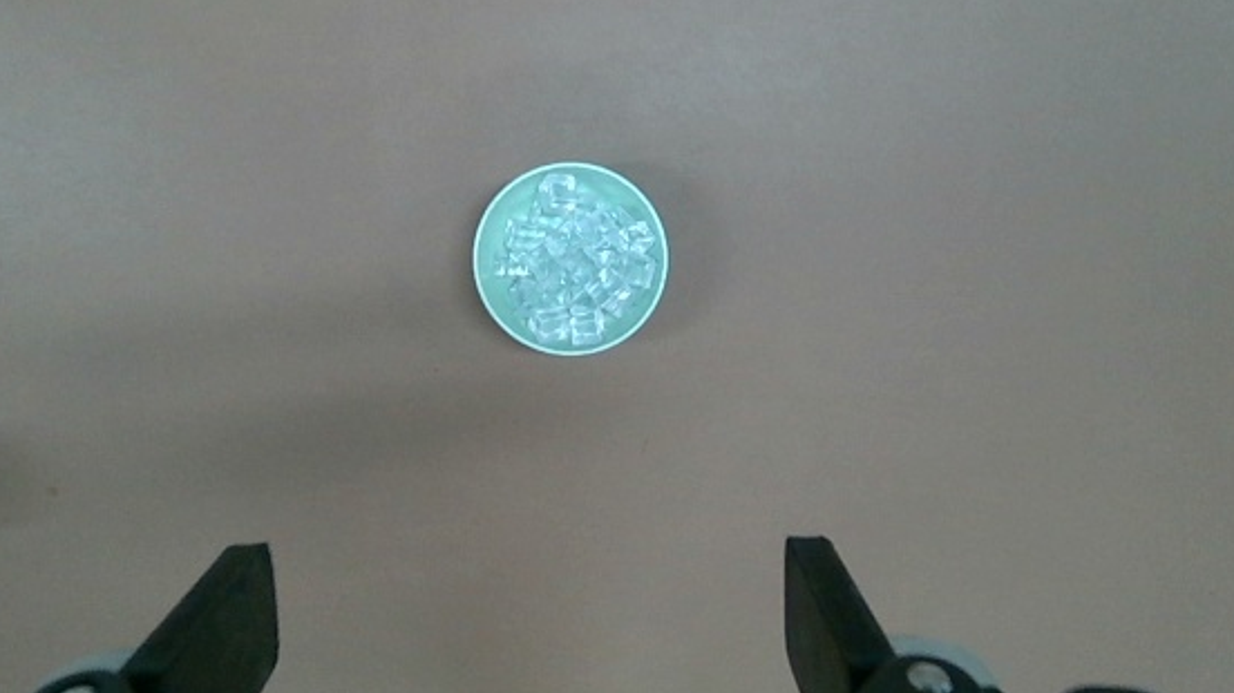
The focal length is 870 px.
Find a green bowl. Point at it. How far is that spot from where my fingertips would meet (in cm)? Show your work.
Where the fingertips would meet: pixel (531, 555), depth ≈ 16.4 cm
Green bowl: pixel (611, 186), depth ≈ 60.6 cm
Forward = object depth - fingertip depth = 60.6 - 16.4 = 44.2 cm
Right of the fingertips ≈ 2.7 cm
Down from the fingertips ≈ -9.7 cm
Straight-line distance = √(forward² + right² + down²) = √(44.2² + 2.7² + (-9.7)²) = 45.3 cm
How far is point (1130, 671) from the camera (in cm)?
68.1
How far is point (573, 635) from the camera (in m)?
0.68
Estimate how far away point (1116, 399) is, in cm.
65.8
